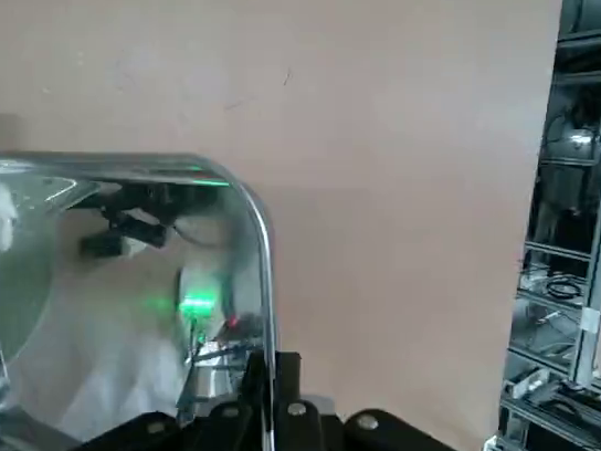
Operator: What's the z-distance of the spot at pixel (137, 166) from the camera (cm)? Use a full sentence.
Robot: Looking through the camera, the spot at pixel (137, 166) is about 17.3 centimetres away.
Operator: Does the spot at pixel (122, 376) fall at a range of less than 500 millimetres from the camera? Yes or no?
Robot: yes
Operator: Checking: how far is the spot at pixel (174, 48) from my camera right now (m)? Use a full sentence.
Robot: The z-distance from the camera to the spot at pixel (174, 48) is 0.426 metres.
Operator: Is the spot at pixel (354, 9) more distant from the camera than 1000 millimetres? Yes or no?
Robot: no
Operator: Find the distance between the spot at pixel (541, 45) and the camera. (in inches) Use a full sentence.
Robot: Along the camera's viewing axis, the spot at pixel (541, 45) is 33.4 inches out.
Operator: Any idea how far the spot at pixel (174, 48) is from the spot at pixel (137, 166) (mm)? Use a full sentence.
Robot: The direct distance between the spot at pixel (174, 48) and the spot at pixel (137, 166) works out to 303 millimetres.
